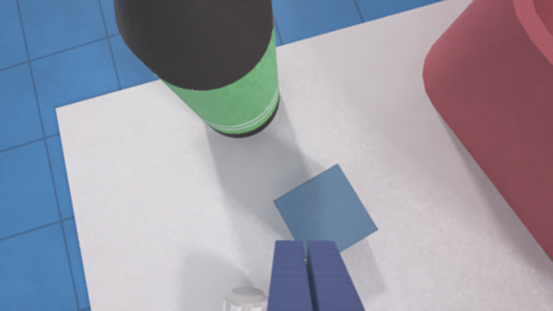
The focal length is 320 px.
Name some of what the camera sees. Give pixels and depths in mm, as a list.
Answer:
- cube [326,211]: 168 mm
- bottle [209,57]: 104 mm

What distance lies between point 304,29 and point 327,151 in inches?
3.52

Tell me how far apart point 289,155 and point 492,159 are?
0.122 metres

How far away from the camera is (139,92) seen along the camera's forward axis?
0.224 metres

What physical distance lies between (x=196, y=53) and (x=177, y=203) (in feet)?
0.437

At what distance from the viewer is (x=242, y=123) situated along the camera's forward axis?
18.1cm

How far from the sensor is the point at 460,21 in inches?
6.81

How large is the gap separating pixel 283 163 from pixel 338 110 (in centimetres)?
5.2

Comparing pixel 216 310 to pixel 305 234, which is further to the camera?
pixel 216 310

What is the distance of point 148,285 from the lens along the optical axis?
0.205m

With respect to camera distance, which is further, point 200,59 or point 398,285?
point 398,285

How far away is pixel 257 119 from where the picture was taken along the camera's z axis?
18.6 cm

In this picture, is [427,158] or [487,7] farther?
[427,158]

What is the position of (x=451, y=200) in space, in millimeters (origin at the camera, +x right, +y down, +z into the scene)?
(112, 29, 205)

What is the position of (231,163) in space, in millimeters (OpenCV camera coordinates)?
(-30, 5, 214)

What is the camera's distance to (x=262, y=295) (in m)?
0.186

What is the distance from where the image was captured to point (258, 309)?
178mm

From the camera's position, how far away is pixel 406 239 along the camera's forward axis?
203 millimetres
